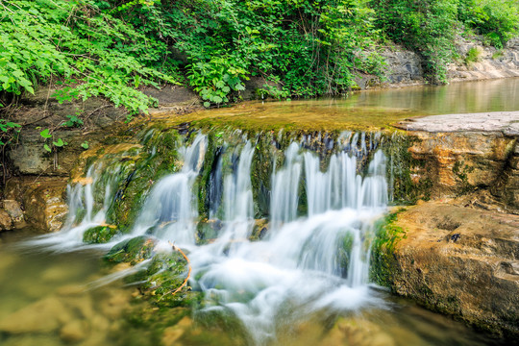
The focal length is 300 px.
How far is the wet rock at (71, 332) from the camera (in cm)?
272.1
